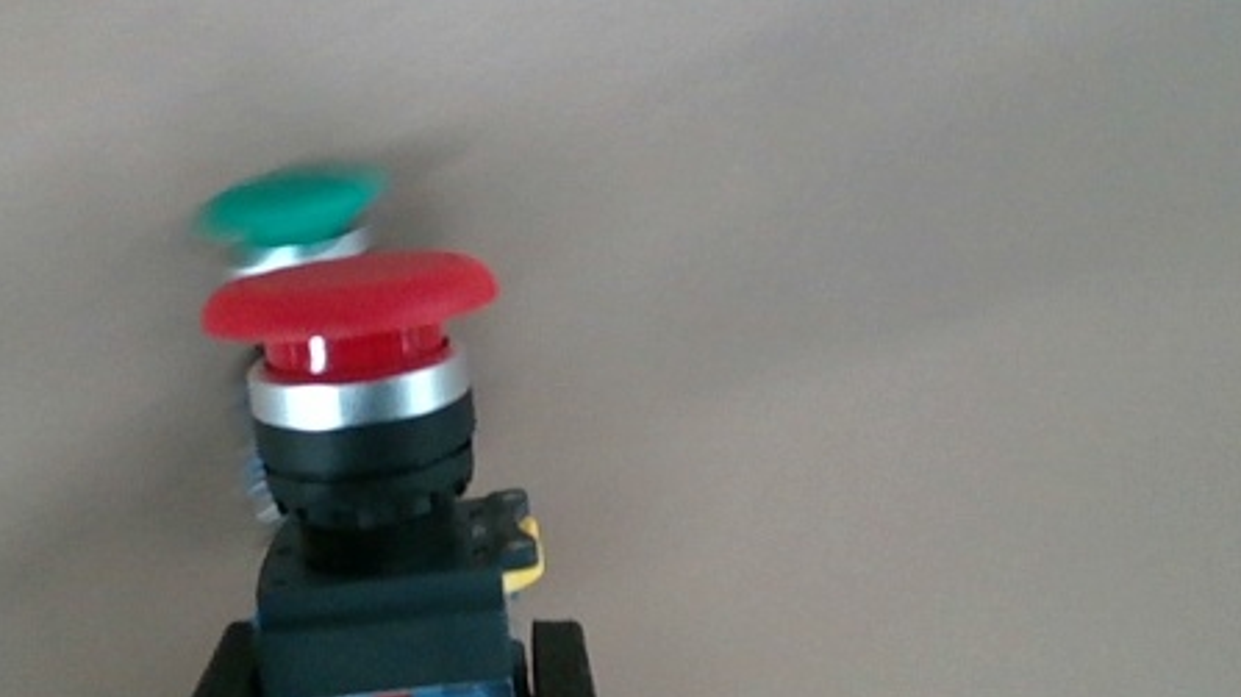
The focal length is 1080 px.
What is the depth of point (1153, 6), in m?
0.257
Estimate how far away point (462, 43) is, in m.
0.251
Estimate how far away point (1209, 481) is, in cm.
28.8
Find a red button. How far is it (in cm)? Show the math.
Location: (351, 320)
Endpoints: (233, 339), (496, 295)
Size in the image = √((496 - 233)² + (339 - 295)²) = 267 px
Physical size ≈ 3.7 cm
Distance = focal length · physical size / size in the image = 1080 · 3.7 / 267 = 15.0 cm
